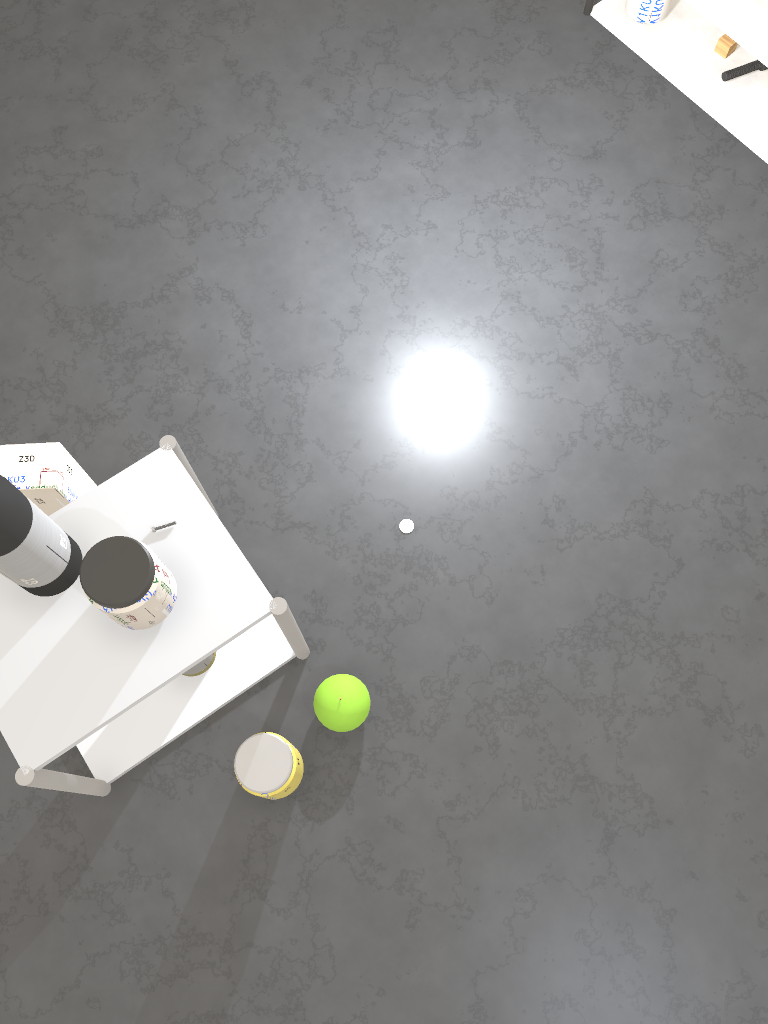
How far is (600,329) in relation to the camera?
4.716 ft

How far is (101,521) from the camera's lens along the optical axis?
41.55 inches

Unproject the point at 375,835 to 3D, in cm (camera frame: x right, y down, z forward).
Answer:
(-1.1, 42.1, 119.2)

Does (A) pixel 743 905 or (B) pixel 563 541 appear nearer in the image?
(A) pixel 743 905

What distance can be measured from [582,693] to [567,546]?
8.28 inches

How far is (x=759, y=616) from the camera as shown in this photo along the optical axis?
1281 millimetres

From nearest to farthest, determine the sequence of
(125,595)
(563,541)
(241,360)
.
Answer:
(125,595) → (563,541) → (241,360)

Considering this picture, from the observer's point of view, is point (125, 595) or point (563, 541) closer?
point (125, 595)

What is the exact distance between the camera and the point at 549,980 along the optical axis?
1.13 m

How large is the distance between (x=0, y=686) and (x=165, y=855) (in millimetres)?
348

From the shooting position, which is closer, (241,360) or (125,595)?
(125,595)

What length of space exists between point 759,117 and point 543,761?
114.7cm

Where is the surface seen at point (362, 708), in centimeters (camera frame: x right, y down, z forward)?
(-2.8, 25.6, 119.1)

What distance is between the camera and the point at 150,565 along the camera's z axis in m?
0.93

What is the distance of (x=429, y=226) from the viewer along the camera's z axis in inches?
59.34

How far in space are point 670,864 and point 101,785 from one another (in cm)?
73.9

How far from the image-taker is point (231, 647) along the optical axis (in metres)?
1.26

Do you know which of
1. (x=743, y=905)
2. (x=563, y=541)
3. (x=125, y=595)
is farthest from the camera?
(x=563, y=541)

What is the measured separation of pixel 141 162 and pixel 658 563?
1.08 metres

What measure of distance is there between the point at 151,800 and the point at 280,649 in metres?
0.26

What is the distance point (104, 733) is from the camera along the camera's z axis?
48.36 inches

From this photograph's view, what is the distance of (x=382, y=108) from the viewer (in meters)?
1.59

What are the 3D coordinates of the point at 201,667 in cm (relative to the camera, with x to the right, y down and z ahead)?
(-24.4, 20.8, 122.6)
